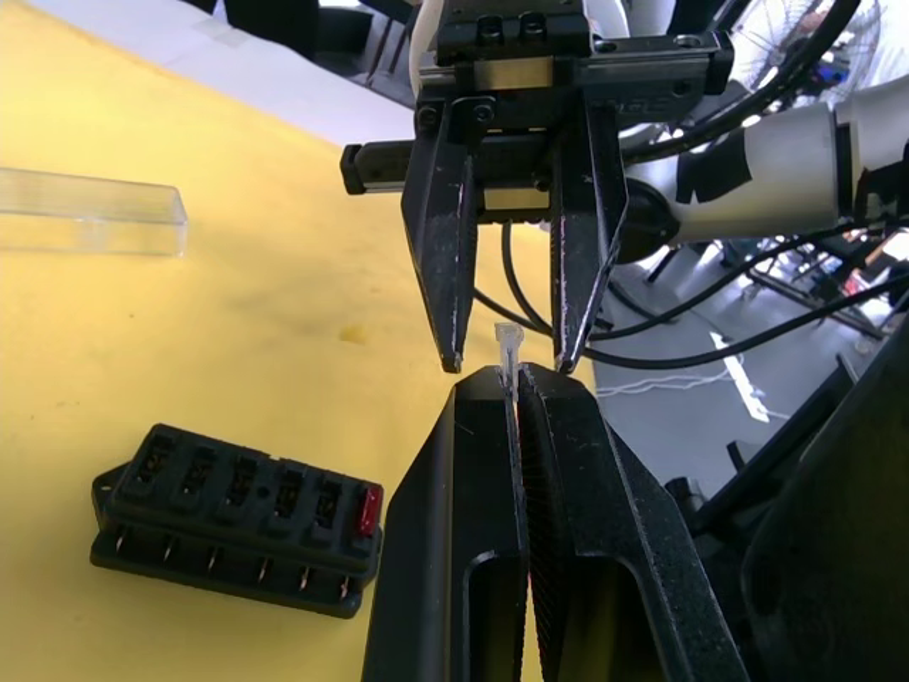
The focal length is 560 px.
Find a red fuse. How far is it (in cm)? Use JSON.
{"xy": [371, 507], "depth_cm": 20.6}
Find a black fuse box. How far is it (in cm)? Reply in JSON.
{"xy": [203, 512], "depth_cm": 18.3}
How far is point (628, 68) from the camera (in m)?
0.144
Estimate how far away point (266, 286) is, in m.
0.313
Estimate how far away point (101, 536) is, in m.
0.180
